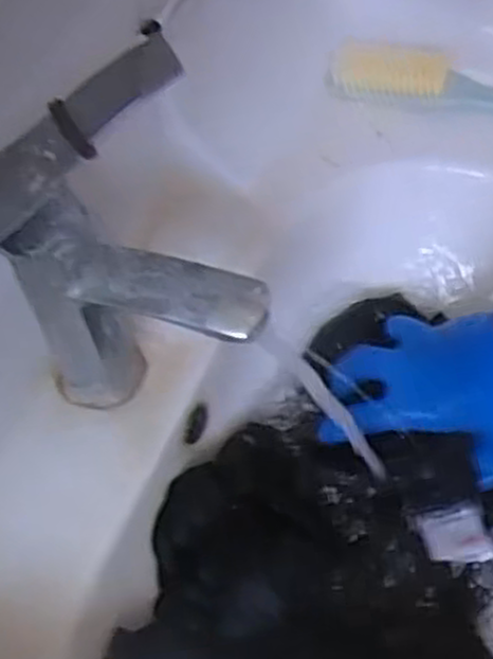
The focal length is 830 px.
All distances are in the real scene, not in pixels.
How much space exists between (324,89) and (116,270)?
0.324 meters

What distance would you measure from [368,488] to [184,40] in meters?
0.359

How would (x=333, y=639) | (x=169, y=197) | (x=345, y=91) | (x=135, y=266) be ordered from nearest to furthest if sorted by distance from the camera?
(x=135, y=266) < (x=333, y=639) < (x=169, y=197) < (x=345, y=91)

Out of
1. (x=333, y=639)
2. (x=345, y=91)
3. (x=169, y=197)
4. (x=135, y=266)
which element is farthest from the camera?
(x=345, y=91)

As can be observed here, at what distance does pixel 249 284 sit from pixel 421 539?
0.244 m

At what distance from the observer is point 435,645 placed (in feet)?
1.720

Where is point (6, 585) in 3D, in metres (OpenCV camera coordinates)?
(-0.138, 0.148, 0.489)

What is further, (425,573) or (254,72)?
(254,72)

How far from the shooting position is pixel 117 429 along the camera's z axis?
53.5cm

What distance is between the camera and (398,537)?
1.825ft

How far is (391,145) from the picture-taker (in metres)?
0.661

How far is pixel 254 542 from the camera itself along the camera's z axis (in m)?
0.543

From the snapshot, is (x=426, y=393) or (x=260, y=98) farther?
(x=260, y=98)

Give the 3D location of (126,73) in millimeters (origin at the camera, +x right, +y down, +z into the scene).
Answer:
(-52, -112, 365)

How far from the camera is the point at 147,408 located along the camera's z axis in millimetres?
541

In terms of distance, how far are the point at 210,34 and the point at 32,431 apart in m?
0.331

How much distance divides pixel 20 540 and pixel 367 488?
0.748 ft

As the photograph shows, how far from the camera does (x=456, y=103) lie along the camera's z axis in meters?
0.667

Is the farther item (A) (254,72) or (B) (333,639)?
(A) (254,72)

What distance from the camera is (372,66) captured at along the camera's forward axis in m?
0.677

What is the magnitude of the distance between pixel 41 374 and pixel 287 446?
0.173 metres

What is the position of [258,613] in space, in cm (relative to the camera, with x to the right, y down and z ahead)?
(0.8, 17.9, 52.2)

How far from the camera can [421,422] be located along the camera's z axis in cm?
56.5
